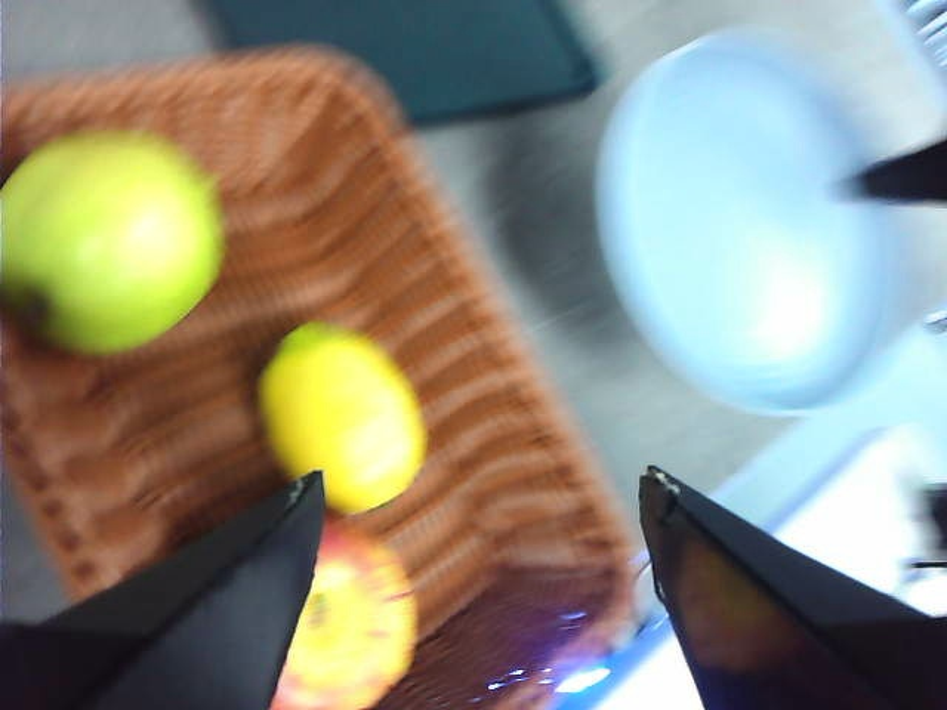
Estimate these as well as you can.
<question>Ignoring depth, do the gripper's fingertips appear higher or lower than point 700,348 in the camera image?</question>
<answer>The gripper's fingertips are lower in the camera image.</answer>
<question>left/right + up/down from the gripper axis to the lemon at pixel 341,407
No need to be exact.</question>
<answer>Go 0.06 metres left and 0.04 metres down.</answer>
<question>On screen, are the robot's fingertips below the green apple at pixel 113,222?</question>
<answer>Yes.</answer>
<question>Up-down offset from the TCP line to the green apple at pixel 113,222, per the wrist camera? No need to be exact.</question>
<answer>0.03 metres up.</answer>
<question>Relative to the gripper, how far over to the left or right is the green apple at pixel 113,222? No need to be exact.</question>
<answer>I'd say 0.13 metres left.</answer>
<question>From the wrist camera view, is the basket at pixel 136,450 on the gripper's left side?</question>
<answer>Yes.</answer>
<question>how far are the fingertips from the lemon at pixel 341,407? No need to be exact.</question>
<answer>approx 0.14 metres</answer>
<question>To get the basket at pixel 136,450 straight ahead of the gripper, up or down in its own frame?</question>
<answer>Shift down.</answer>
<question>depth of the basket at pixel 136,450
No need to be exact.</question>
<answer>Maybe 0.27 metres.</answer>
